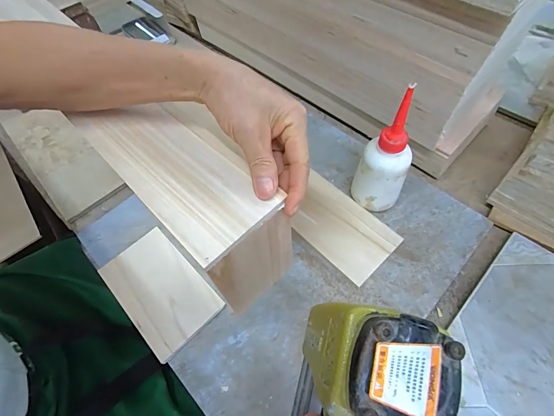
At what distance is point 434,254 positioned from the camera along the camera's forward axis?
381 millimetres

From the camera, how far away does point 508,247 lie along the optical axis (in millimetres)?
375

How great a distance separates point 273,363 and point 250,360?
2.6cm

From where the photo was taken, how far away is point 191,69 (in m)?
0.24

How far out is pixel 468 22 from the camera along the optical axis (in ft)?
0.93

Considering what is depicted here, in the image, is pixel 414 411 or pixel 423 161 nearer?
pixel 414 411

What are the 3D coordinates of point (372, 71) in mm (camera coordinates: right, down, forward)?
(126, -180, 401)

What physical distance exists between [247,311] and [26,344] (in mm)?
270

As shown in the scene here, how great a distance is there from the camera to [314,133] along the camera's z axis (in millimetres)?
511

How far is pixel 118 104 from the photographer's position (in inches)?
10.93

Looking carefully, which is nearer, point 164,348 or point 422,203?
point 164,348

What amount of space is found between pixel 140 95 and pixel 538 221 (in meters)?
0.47

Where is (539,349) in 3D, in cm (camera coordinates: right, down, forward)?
(26.8, 14.5, 31.2)

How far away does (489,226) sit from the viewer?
397 mm

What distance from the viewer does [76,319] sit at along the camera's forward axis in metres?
0.42

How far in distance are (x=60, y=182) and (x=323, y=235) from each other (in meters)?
0.41

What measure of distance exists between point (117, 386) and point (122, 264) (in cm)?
15.5

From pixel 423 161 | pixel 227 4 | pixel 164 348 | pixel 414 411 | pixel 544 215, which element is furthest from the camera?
pixel 227 4

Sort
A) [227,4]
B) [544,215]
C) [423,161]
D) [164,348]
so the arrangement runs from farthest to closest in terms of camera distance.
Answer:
[227,4] → [423,161] → [544,215] → [164,348]

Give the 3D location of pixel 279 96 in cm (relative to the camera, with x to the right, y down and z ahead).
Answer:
(0.2, -8.6, 23.6)

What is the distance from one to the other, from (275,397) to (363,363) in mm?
215

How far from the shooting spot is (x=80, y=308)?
44.0cm

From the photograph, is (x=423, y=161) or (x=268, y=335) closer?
(x=268, y=335)
